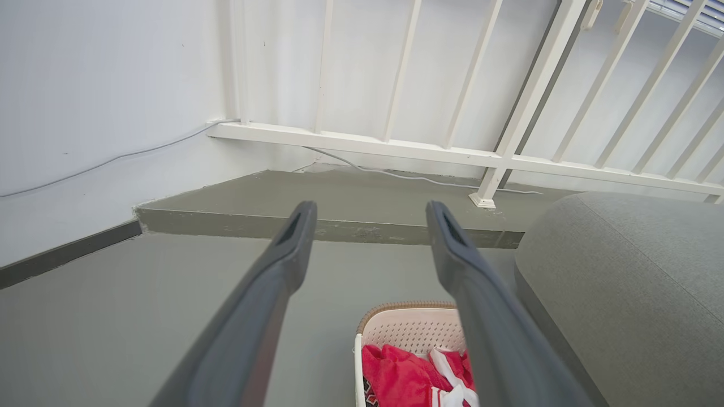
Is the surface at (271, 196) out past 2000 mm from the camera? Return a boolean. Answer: false
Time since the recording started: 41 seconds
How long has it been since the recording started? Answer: 41 seconds
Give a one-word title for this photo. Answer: Corner
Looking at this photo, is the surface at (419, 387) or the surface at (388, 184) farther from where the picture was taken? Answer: surface at (388, 184)
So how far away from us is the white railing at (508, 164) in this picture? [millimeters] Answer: 876
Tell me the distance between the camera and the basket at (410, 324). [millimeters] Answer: 497
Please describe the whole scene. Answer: A gripper with two dark fingers points toward a grey floor with a low raised step and white walls behind it. A white railing stands along the step, and a thin cable runs along the wall. A light-coloured basket holding red and white fabric sits on the floor, with a grey padded piece of furniture to the right.
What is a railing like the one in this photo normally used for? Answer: It is normally used as a barrier to keep people from falling or stepping over an edge.
